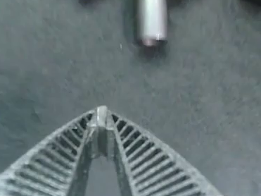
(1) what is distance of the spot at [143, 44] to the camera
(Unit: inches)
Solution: I'd say 7.2 in.
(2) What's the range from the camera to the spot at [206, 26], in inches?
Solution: The depth is 7.3 in.
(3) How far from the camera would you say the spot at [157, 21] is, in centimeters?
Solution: It's about 16.9 cm away.
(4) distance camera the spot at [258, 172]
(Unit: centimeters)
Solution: 18.0 cm or so.
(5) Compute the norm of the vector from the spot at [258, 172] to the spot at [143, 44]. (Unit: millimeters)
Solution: That's roughly 95 mm.
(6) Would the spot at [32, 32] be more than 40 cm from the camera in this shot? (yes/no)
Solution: no
